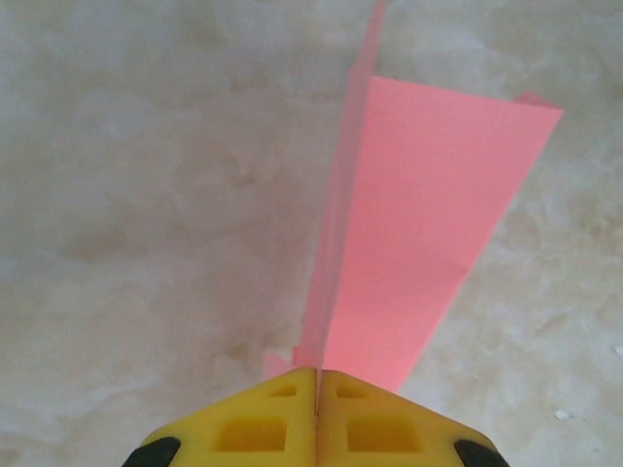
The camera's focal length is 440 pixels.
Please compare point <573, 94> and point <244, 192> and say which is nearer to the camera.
The nearer one is point <244, 192>.
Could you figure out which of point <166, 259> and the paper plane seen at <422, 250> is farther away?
The paper plane seen at <422, 250>, I'd say.
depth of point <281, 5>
It's about 0.216 meters away.
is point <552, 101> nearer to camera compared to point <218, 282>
no
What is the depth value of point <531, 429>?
Point <531, 429> sits about 0.223 meters away.
